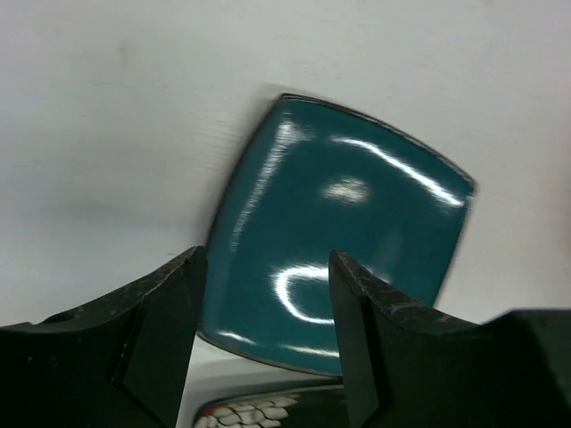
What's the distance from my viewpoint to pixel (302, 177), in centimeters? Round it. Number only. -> 23
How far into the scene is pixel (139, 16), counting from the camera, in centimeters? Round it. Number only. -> 21
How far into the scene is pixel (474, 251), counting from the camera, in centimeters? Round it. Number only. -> 30
